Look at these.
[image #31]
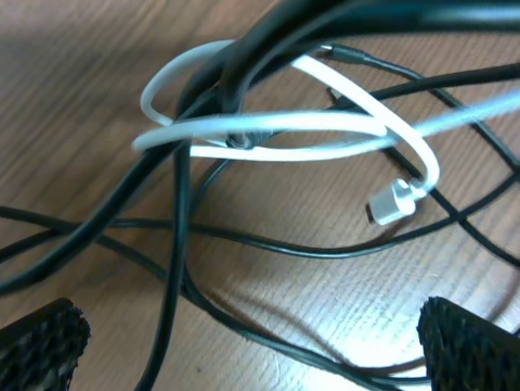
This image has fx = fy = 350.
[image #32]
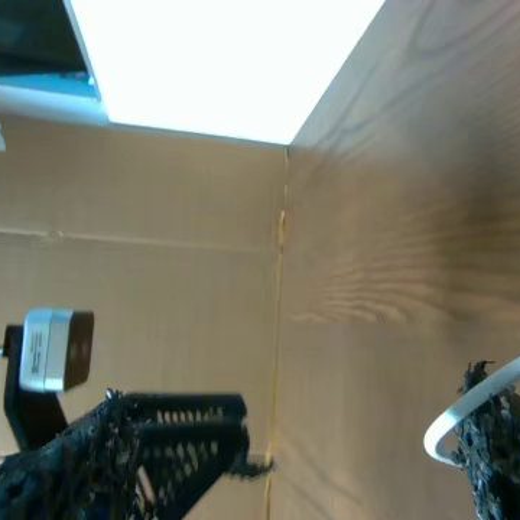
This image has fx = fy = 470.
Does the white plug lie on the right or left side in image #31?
Right.
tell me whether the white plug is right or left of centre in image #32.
Left.
